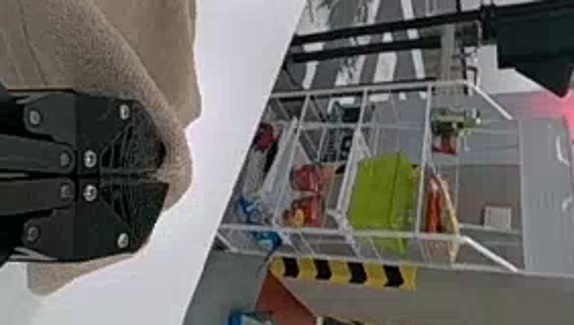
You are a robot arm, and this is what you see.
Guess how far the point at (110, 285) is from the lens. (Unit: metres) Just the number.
0.483

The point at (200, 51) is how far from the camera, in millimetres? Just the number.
630

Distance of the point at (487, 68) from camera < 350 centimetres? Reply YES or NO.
NO

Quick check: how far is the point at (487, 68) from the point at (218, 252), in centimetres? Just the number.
806.3

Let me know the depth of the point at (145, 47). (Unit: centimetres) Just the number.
51.9

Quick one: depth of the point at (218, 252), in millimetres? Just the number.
2045

